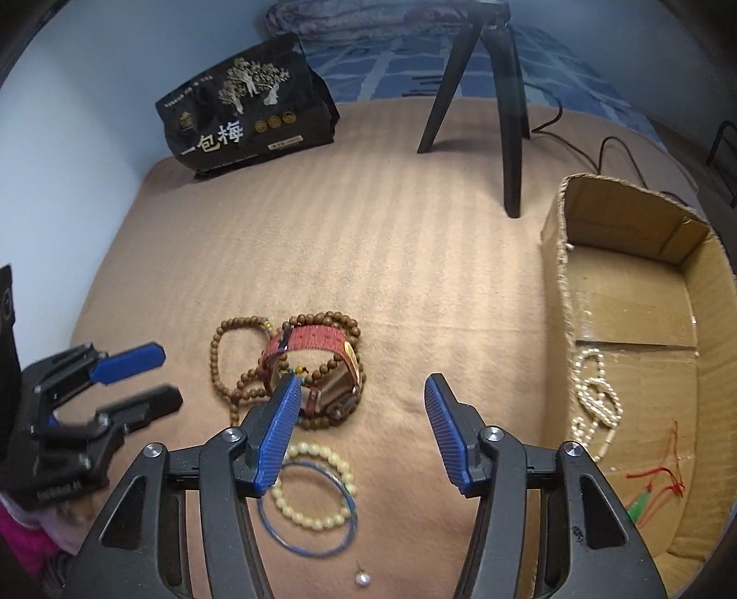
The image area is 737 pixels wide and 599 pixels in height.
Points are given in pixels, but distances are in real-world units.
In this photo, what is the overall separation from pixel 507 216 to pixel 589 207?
73mm

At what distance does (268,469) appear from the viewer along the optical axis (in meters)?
0.071

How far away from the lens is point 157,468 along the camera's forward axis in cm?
5.5

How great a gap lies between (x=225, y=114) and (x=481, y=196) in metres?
0.317

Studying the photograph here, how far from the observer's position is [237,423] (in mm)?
180

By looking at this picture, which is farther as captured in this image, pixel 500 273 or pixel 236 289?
pixel 236 289

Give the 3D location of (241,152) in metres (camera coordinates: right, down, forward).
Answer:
(-0.160, -0.203, 0.310)

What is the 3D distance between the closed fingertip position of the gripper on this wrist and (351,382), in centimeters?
3.1

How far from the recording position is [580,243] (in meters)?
0.163

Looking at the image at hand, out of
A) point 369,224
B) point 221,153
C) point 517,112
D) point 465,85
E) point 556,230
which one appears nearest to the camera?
point 556,230

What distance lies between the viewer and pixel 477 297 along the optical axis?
7.00 inches

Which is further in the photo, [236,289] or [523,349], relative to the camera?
[236,289]

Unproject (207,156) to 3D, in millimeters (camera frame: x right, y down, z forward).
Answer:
(-216, -208, 311)

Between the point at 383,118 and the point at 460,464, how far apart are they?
0.367 m

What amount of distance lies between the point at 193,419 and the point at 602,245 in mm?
353

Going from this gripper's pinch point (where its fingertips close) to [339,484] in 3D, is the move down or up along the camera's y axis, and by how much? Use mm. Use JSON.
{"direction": "down", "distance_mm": 67}

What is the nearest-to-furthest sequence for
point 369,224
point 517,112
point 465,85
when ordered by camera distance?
point 517,112, point 369,224, point 465,85

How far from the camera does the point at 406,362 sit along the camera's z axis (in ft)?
0.564

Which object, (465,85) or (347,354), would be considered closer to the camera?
(347,354)

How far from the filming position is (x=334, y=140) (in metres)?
0.306

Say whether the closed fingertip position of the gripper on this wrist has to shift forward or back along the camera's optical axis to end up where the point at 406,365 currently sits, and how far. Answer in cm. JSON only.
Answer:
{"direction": "forward", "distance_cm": 4.2}

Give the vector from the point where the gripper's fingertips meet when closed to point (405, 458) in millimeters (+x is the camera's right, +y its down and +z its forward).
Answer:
(24, 51, 17)

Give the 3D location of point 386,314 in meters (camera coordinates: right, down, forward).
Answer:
(0.016, 0.005, 0.190)

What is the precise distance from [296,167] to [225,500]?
1.067 ft

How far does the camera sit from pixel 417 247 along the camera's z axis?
0.207 m

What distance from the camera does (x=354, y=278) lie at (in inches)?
8.21

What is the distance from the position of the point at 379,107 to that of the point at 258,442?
1.306 feet
